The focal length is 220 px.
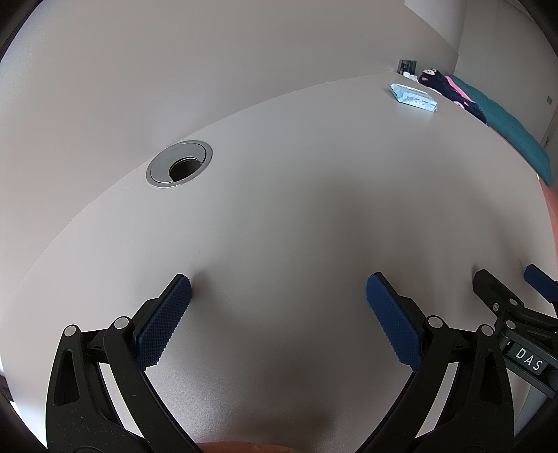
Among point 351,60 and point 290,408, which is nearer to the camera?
point 290,408

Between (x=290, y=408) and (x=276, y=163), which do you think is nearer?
(x=290, y=408)

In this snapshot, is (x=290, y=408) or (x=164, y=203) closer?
(x=290, y=408)

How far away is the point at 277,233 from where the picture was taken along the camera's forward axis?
0.131 m

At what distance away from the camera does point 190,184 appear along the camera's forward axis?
0.508ft

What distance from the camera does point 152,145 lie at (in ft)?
0.553

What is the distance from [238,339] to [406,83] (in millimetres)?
542

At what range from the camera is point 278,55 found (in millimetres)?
196

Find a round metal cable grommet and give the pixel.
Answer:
(180, 163)

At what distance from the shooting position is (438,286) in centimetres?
10.7

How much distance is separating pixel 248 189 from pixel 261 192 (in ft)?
0.034

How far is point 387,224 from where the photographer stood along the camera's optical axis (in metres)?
0.134

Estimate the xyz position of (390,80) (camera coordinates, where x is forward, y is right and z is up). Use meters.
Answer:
(0.336, 0.232, 0.299)

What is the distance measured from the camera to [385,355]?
8.9 centimetres

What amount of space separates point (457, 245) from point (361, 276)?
0.299 ft

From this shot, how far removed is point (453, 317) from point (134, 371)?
0.163 meters

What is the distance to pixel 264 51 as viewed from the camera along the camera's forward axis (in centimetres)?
18.1

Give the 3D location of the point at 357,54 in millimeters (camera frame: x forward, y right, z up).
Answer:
(282, 141, 303)
